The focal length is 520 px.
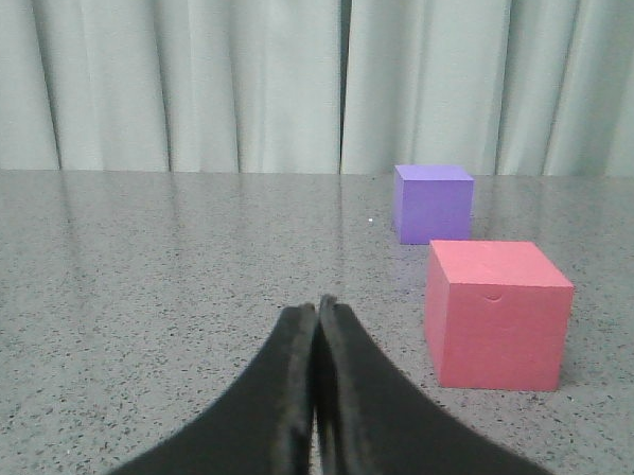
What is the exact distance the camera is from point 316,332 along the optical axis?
0.368ft

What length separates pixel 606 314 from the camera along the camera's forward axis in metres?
0.349

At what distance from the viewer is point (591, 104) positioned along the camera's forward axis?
686 mm

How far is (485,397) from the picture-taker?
0.881ft

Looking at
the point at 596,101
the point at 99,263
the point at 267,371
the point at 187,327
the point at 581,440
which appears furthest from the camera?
the point at 596,101

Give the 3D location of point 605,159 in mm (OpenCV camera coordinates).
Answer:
(401, -108, 725)

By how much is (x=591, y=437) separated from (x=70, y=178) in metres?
0.668

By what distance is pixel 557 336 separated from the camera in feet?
0.855

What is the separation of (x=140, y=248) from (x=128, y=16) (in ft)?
1.171

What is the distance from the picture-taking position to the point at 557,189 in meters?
0.647

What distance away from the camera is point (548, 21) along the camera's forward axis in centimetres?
64.3

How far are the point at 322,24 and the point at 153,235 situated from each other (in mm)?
357

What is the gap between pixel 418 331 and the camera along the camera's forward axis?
328 mm

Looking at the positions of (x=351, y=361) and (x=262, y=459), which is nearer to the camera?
(x=262, y=459)

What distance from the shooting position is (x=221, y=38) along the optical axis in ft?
2.190

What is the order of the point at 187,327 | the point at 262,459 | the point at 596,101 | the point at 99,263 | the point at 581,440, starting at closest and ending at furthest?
the point at 262,459 < the point at 581,440 < the point at 187,327 < the point at 99,263 < the point at 596,101

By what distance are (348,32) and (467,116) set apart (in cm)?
19.2

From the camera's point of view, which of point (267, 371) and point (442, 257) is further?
point (442, 257)

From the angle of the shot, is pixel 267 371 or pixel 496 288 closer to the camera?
pixel 267 371

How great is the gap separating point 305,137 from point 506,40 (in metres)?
0.283

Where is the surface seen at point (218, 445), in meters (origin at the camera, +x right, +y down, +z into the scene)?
(-0.012, 0.026, 0.066)

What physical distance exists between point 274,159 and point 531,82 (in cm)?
35.6

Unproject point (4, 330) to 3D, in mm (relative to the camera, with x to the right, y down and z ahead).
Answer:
(-196, 58, 330)
